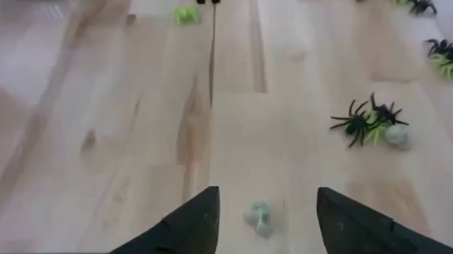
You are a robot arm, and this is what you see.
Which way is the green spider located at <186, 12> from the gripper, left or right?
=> Left
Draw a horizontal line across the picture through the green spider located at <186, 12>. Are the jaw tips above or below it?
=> Below
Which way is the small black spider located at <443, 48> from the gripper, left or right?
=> Right
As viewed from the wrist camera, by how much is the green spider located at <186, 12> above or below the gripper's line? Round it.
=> 4 inches up
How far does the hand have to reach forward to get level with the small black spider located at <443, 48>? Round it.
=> About 6 inches
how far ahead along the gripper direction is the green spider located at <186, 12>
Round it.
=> About 8 inches
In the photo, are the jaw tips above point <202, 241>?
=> Yes
